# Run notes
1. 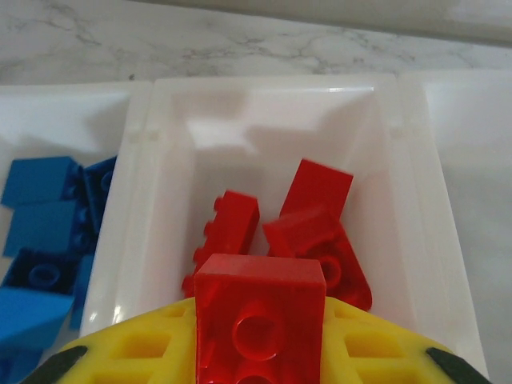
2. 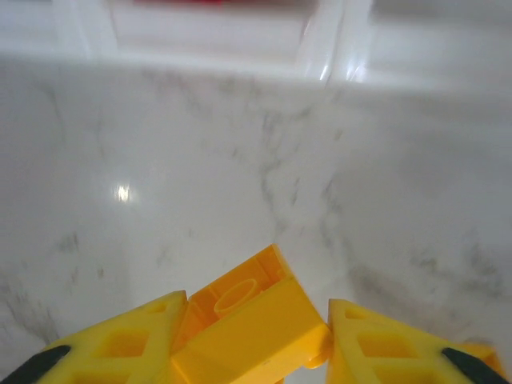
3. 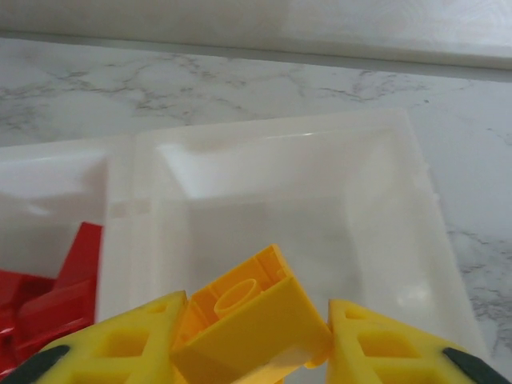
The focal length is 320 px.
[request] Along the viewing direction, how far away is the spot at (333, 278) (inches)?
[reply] 7.4 inches.
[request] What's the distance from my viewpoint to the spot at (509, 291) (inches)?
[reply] 7.3 inches.
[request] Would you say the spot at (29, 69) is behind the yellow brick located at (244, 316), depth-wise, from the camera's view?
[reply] Yes.
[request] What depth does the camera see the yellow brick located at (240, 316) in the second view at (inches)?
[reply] 2.6 inches.
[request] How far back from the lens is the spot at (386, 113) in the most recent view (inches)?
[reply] 5.5 inches.
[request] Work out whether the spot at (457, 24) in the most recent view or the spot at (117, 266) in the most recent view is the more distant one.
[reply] The spot at (457, 24) in the most recent view.
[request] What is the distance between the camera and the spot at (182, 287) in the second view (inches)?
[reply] 6.8 inches.
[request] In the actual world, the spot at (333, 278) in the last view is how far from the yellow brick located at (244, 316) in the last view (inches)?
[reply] 5.2 inches.
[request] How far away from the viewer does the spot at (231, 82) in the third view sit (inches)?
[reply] 9.6 inches.
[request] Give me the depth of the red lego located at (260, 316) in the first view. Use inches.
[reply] 2.8 inches.
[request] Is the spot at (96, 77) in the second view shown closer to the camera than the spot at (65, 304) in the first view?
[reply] No.
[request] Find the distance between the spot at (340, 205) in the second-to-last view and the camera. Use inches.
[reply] 6.7 inches.
